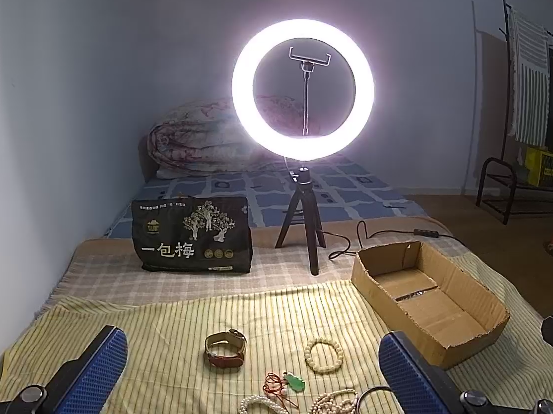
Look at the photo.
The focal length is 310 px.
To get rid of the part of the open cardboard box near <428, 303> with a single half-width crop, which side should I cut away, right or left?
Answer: right
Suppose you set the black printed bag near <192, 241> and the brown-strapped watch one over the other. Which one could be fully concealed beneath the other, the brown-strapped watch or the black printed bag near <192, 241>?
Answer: the brown-strapped watch
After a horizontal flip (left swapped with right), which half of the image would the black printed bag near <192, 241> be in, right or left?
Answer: right
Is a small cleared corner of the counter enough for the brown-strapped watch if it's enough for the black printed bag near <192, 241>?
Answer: yes
